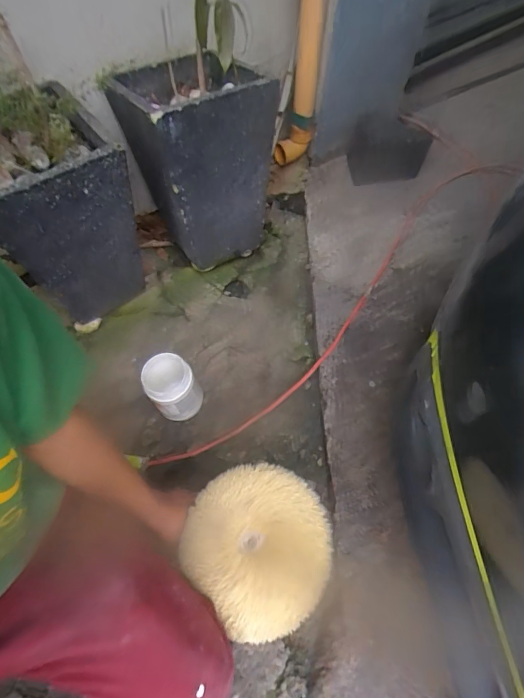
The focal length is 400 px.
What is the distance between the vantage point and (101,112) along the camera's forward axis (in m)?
0.85

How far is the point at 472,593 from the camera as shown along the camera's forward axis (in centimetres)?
65.0

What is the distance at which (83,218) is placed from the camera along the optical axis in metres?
0.73

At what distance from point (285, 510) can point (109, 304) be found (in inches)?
25.89

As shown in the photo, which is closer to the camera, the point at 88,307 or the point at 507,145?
the point at 88,307

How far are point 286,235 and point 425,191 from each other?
0.46 metres

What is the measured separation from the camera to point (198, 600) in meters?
0.51

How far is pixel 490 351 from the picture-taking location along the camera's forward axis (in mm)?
605

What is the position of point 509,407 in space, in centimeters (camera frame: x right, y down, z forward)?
(39.3, 9.3, 62.9)

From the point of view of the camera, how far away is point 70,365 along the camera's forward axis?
43.2 centimetres

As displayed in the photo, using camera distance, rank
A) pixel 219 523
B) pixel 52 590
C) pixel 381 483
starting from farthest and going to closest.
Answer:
pixel 381 483 > pixel 219 523 > pixel 52 590

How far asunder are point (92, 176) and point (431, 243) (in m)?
0.87

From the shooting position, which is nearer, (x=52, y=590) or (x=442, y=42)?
(x=52, y=590)

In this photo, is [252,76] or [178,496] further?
[252,76]

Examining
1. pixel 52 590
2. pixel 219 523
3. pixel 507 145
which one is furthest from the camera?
pixel 507 145

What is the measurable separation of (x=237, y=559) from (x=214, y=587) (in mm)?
44

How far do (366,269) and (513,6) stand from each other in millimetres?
1778

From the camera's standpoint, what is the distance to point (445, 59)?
1694 millimetres

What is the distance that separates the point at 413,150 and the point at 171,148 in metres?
0.81

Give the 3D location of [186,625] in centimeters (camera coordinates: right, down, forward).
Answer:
(-8.7, 31.9, 46.3)

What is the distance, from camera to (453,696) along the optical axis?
1.963 ft

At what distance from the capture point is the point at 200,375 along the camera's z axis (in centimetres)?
93.8

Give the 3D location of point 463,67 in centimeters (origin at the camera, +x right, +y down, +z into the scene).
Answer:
(98.8, -138.2, 193.8)
